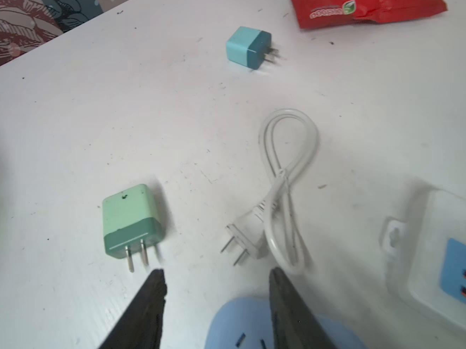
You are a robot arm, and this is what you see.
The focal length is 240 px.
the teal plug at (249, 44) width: 5.0 cm
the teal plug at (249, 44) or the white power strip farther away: the teal plug
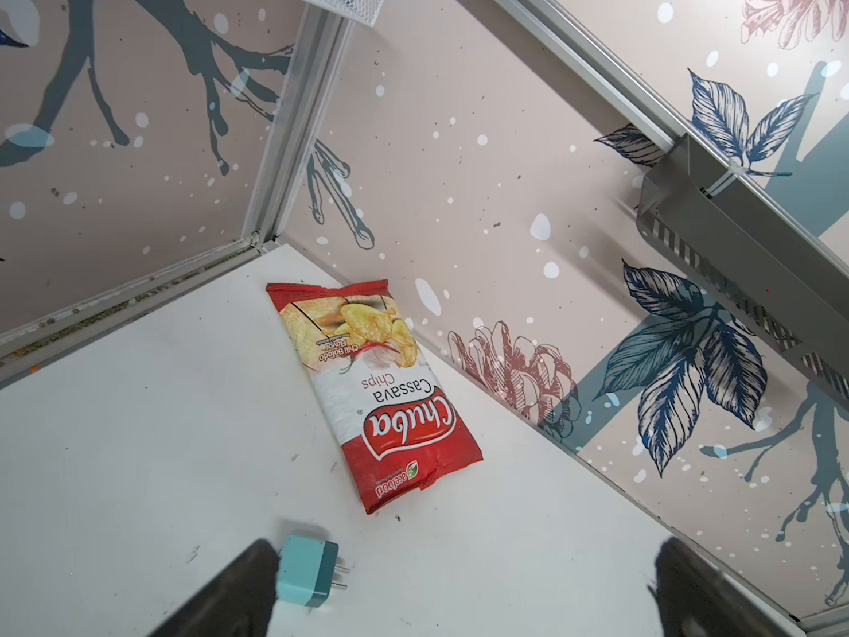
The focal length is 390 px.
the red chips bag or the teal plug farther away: the red chips bag
